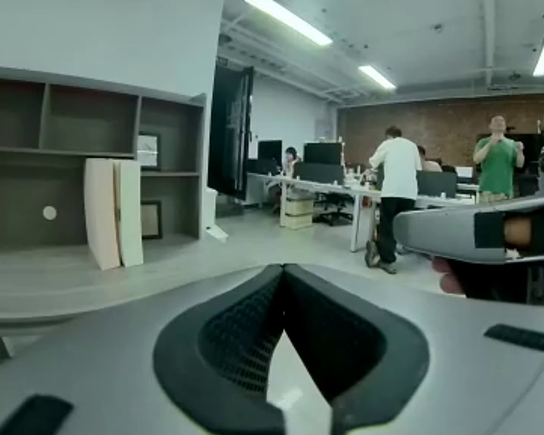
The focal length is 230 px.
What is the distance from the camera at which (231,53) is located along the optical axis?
2.968m

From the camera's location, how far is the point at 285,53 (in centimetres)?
283.5

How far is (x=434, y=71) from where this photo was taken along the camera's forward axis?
10.091ft

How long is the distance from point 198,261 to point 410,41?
373.3cm

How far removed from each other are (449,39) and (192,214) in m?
3.832

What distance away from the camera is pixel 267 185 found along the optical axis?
4.338 m

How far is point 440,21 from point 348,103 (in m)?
3.304

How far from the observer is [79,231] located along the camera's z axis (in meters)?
0.728

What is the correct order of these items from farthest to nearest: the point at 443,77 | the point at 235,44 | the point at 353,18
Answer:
the point at 443,77 > the point at 235,44 > the point at 353,18

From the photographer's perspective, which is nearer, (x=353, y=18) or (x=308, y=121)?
(x=353, y=18)

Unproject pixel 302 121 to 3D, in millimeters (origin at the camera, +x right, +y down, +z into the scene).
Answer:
(672, -2107, 4672)

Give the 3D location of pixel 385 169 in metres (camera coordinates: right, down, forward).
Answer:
(1.147, -0.451, 2.125)

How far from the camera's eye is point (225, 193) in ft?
13.005

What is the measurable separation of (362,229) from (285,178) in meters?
1.287

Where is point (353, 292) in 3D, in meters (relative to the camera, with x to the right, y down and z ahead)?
(0.030, 0.029, 0.085)

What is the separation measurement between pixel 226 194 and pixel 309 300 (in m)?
3.934

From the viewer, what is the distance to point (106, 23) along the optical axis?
0.542 m

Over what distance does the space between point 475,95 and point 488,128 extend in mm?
735

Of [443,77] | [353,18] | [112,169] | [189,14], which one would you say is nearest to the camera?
[112,169]

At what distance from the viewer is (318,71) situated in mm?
3447

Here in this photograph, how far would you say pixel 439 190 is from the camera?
75.51 inches

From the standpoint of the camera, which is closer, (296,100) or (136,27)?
(136,27)

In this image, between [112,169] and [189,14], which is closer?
[112,169]
